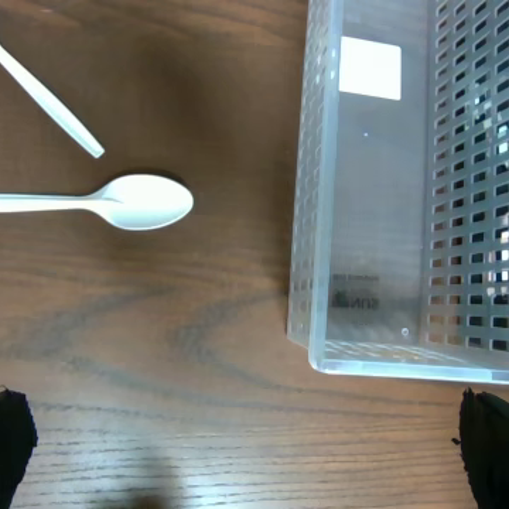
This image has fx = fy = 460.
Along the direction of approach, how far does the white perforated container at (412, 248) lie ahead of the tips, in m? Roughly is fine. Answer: The white perforated container at (412, 248) is 0.24 metres ahead.
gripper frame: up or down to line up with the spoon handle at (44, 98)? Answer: To aim directly at the spoon handle at (44, 98), the end effector must shift, in its own frame, up.
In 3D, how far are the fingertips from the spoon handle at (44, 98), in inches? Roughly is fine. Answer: Close to 11 inches.
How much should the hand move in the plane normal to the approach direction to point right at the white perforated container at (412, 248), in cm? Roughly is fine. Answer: The alignment correction needed for the white perforated container at (412, 248) in gripper coordinates is 13 centimetres right and 8 centimetres down.
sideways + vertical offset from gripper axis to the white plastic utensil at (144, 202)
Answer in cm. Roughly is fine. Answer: In the gripper's frame, pointing the fingers straight at the white plastic utensil at (144, 202) calls for a shift of 6 centimetres left and 3 centimetres down.
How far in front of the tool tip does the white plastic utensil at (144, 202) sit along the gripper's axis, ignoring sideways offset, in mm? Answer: About 218 millimetres.
